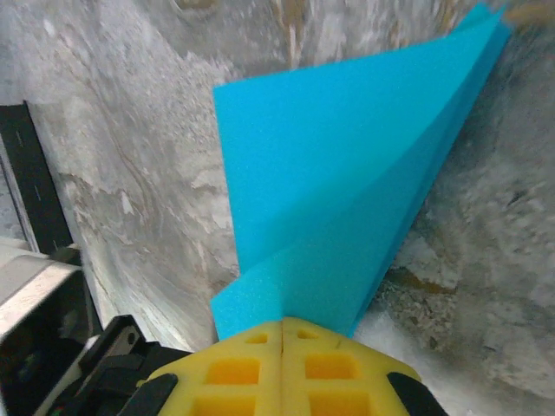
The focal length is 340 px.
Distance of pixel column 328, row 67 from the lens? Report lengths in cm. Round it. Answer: 8 centimetres
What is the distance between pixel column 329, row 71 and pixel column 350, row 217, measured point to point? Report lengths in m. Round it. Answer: 0.04 metres
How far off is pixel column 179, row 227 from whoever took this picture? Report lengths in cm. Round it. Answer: 18 centimetres
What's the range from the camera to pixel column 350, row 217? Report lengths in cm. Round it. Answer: 9 centimetres
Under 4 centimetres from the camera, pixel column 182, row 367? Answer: No
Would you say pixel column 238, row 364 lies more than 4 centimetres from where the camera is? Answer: Yes
